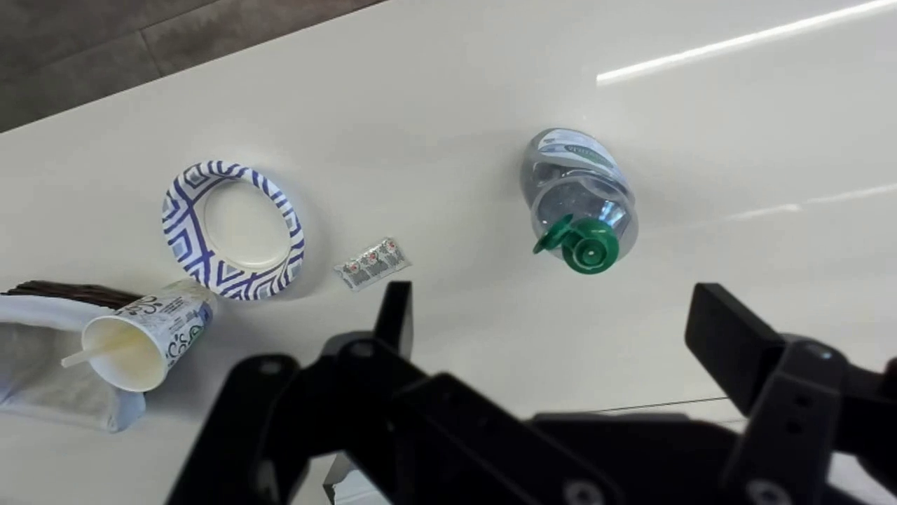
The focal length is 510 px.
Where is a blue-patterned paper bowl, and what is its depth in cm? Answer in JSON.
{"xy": [238, 279], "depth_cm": 57.5}
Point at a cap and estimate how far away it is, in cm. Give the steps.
Position in the image: (584, 237)
Edge pixels: (548, 229), (617, 258)
Apparent size = sqrt((617 - 548)**2 + (258 - 229)**2) = 75 px
Real size ~ 4.5 cm
Distance from the camera = focal length * real size / apparent size = 510 * 4.5 / 75 = 30.6 cm
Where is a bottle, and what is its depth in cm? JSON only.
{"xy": [577, 193], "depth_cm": 32.6}
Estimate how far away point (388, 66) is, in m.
0.477
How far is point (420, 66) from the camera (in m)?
0.473
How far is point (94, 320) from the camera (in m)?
0.503
